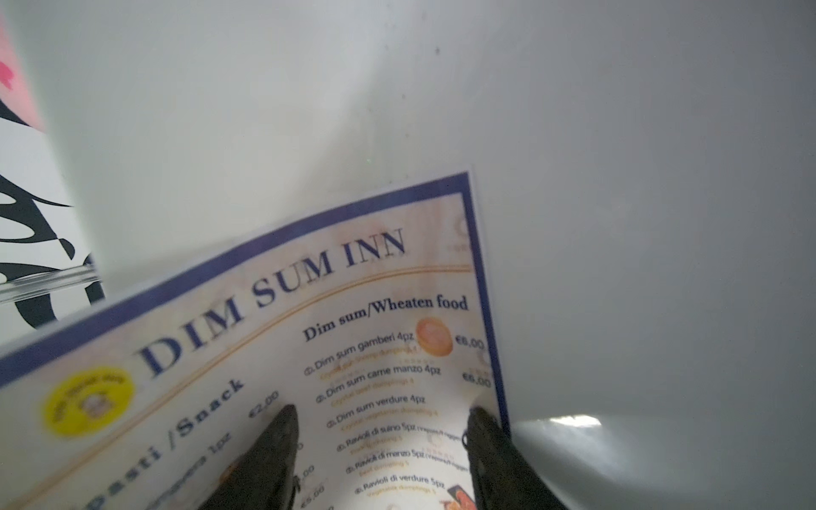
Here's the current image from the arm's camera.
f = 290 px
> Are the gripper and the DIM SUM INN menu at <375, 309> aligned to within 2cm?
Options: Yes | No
No
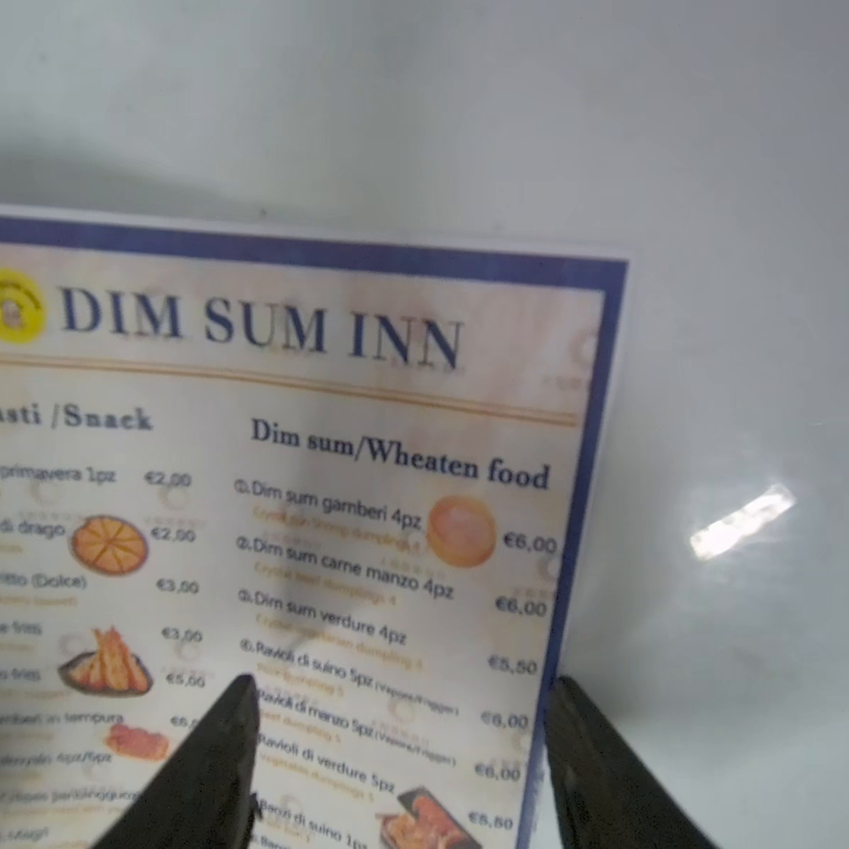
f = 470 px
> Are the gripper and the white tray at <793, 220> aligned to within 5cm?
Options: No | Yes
No
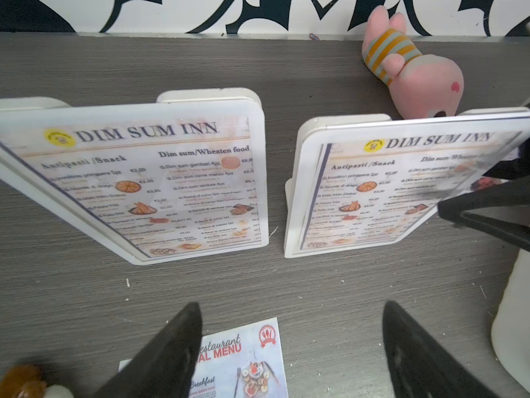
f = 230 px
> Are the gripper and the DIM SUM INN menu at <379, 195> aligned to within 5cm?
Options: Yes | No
No
